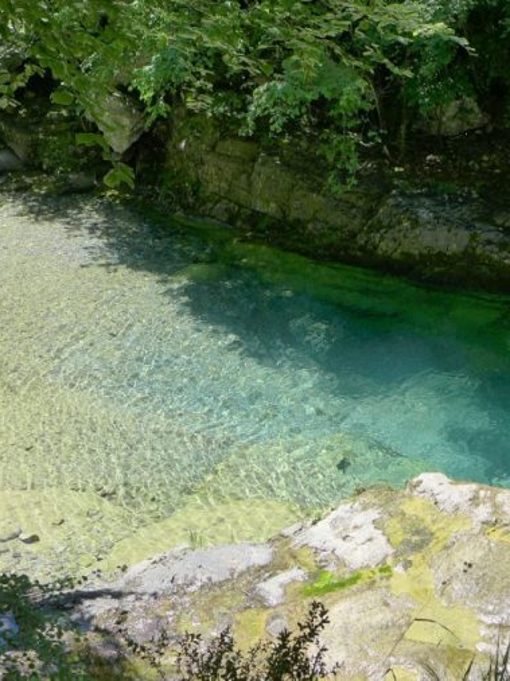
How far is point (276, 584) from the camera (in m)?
4.844
